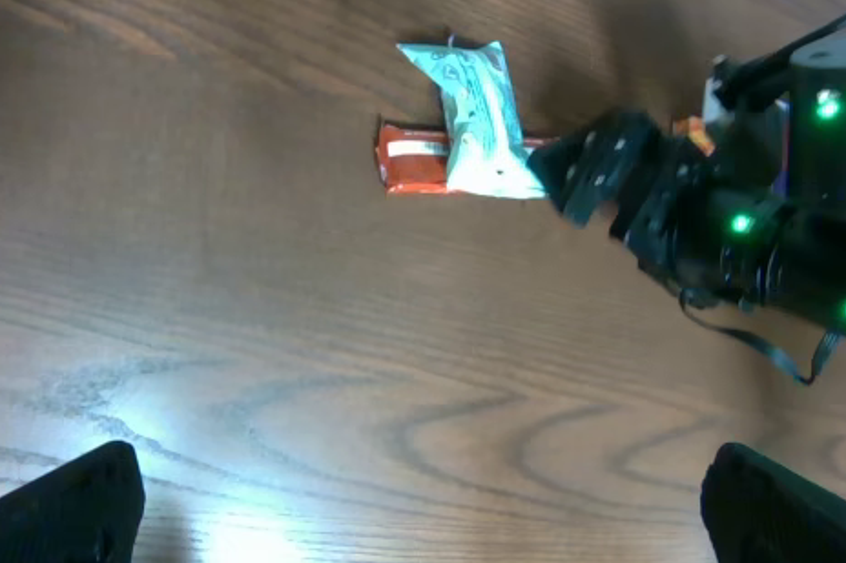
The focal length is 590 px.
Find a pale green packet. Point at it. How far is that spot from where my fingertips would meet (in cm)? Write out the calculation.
Where the fingertips would meet: pixel (412, 477), depth ≈ 9.5 cm
Pale green packet: pixel (489, 172), depth ≈ 37.6 cm
Ahead = object depth - fingertip depth = 37.6 - 9.5 = 28.1 cm
Right of the fingertips ≈ 4.6 cm
Down from the fingertips ≈ -9.4 cm
Straight-line distance = sqrt(ahead^2 + right^2 + down^2) = sqrt(28.1^2 + 4.6^2 + (-9.4)^2) = 30.0 cm
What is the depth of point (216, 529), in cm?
38.3
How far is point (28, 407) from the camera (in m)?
0.348
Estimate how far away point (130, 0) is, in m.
0.363
